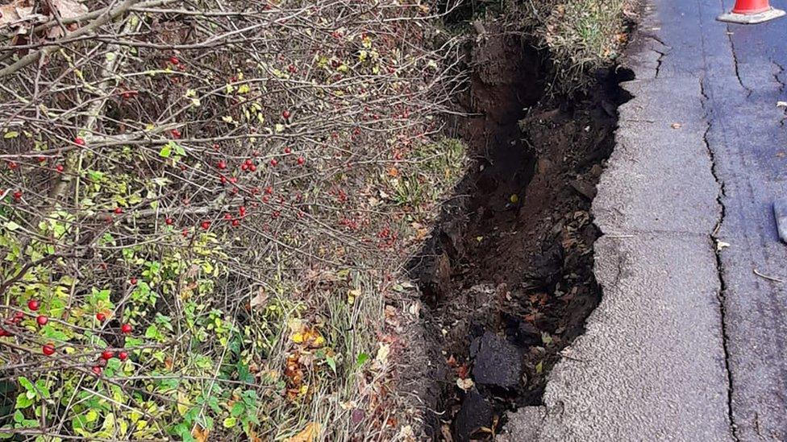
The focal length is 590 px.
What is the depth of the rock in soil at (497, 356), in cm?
300.4
